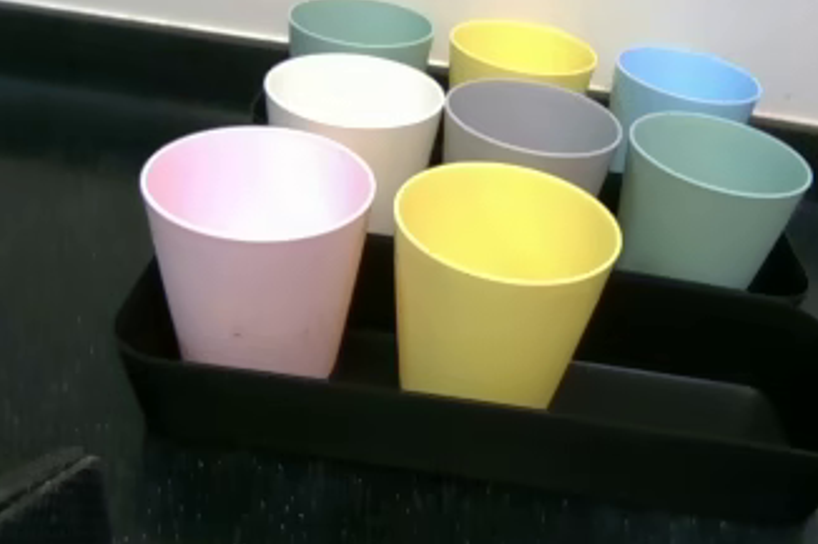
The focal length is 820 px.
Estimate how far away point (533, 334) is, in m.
0.26
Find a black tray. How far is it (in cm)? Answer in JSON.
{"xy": [716, 349], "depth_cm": 34.1}
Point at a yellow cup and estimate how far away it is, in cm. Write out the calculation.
Position in the image: (505, 234)
Edge pixels: (483, 400), (515, 167)
Size in the image = sqrt((515 - 483)**2 + (400 - 167)**2) = 235 px
Real size ~ 8.4 cm
Depth = focal length * real size / size in the image = 820 * 8.4 / 235 = 29.3 cm
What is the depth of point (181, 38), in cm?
46.7
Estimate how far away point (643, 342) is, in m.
0.34
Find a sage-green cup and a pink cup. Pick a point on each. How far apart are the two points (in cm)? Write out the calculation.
Sage-green cup: at (728, 216), depth ~ 31.9 cm
Pink cup: at (259, 191), depth ~ 30.2 cm
Gap in the image plane ~ 18.0 cm
Depth gap = 31.9 - 30.2 = 1.7 cm
Straight-line distance = sqrt(gap in the image plane**2 + depth gap**2) = sqrt(18.0**2 + 1.7**2) = 18.1 cm
